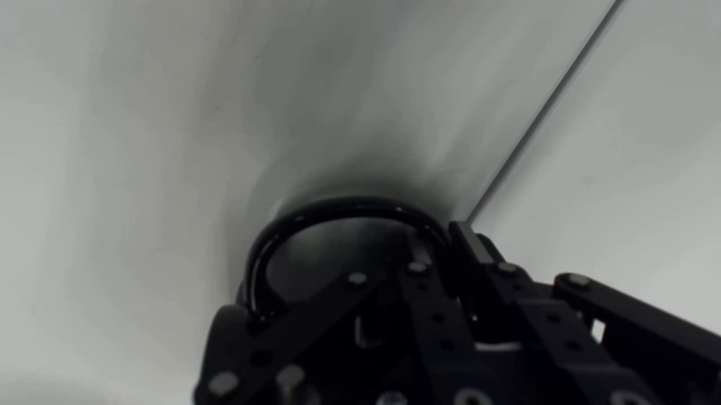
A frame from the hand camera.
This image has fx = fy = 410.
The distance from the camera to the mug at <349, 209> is 6.1 inches.
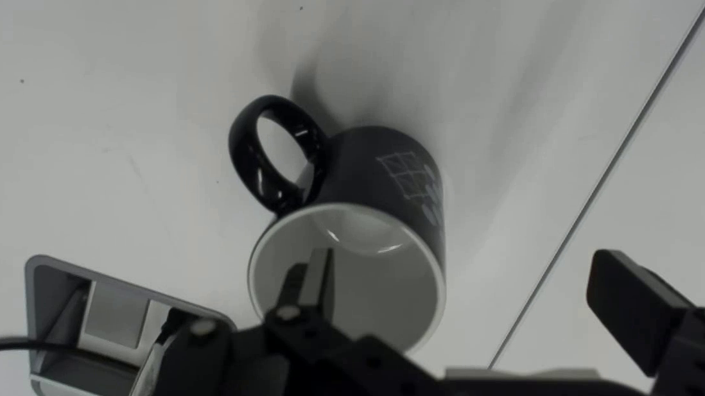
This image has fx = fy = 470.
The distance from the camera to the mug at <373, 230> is 11.6 inches.
